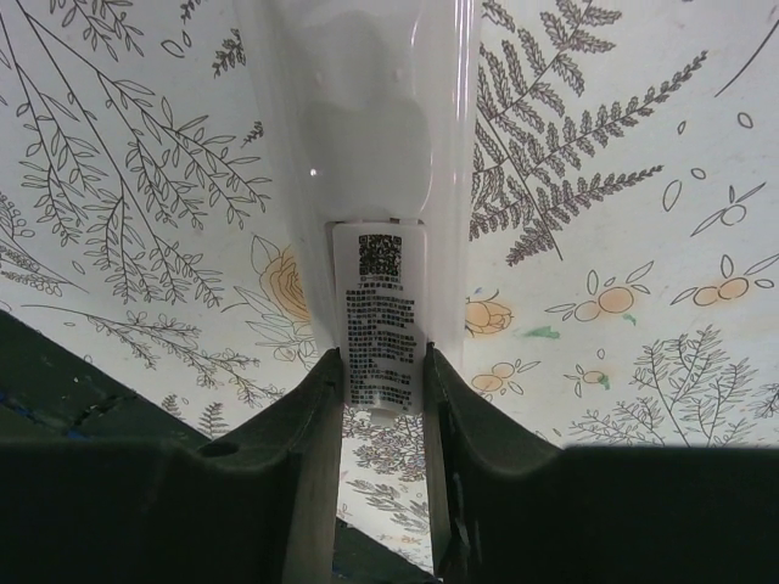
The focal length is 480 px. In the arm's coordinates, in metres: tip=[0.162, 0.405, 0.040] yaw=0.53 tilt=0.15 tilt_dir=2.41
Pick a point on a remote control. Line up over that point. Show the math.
Remote control: pixel (384, 323)
Spot straight below the gripper: (385, 358)
Offset right in the image ≈ -0.001 m
Offset up in the image ≈ 0.022 m
Image right, in the arm's axes = (cos(yaw), sin(yaw)) = (cos(0.53), sin(0.53)) = (0.863, 0.506)
Image up, in the arm's axes = (-sin(yaw), cos(yaw)) = (-0.506, 0.863)
Move = offset right × image right + offset up × image up = -0.001 × (0.863, 0.506) + 0.022 × (-0.506, 0.863) = (-0.012, 0.018) m
New position = tip + move = (0.162, 0.405) + (-0.012, 0.018) = (0.150, 0.423) m
Distance to move = √((-0.012)² + 0.018²) = 0.022 m
Lined up before moving (within 0.02 m)? 0.022 ≥ 0.02, so no
